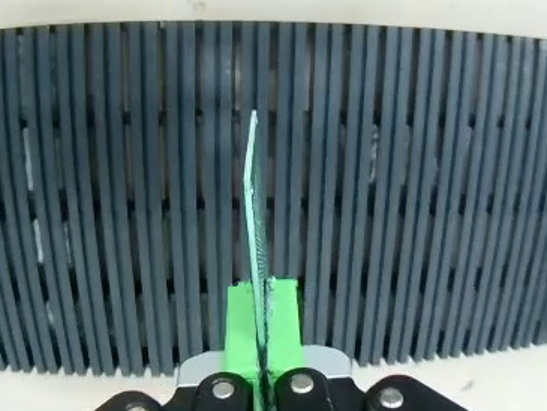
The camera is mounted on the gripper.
Roughly how far is the point at (x=41, y=245) from the point at (x=48, y=66) in the actual scene?
8.6 centimeters
If I'm looking through this camera, how far away is the point at (x=541, y=18)?
24.9 centimeters
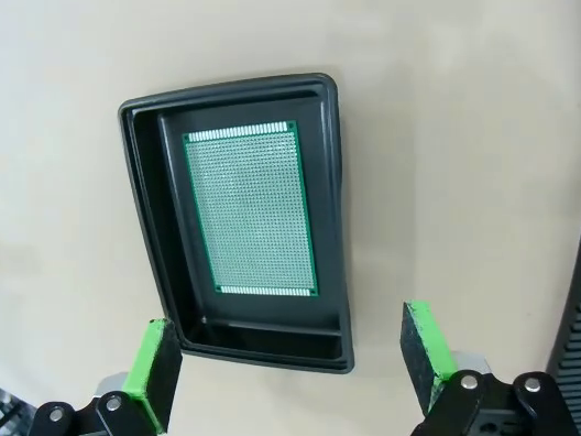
Roughly how far is the point at (x=253, y=102) from the point at (x=489, y=143) in the actual scene?
14.2 centimeters
If I'm looking through this camera, how far away is the point at (x=252, y=352)?
27.6 centimeters
